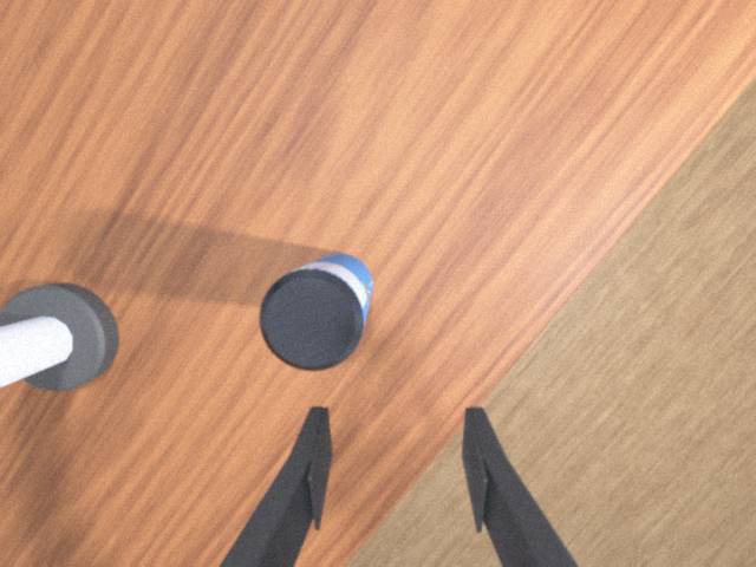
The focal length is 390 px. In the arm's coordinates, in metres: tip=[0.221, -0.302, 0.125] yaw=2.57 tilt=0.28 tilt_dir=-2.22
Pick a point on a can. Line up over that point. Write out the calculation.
Can: at (317, 312)
Where the gripper would land: (389, 297)
Error right in the picture ~ -0.036 m
Error up in the picture ~ 0.016 m (as if seen from straight overhead; perspective puts the point's pixel below the landing spot)
Picture right, in the arm's axes = (cos(yaw), sin(yaw)) = (cos(2.57), sin(2.57)) = (-0.841, 0.541)
Picture up, in the arm's axes = (-sin(yaw), cos(yaw)) = (-0.541, -0.841)
Move = error right * picture right + error up * picture up = -0.036 * (-0.841, 0.541) + 0.016 * (-0.541, -0.841) = (0.022, -0.033) m
Target = tip + move = (0.221, -0.302) + (0.022, -0.033) = (0.243, -0.335) m
Distance to move = sqrt(0.022**2 + (-0.033)**2) = 0.040 m
Lined up before the move (within 0.02 m)? 0.040 >= 0.02, so no
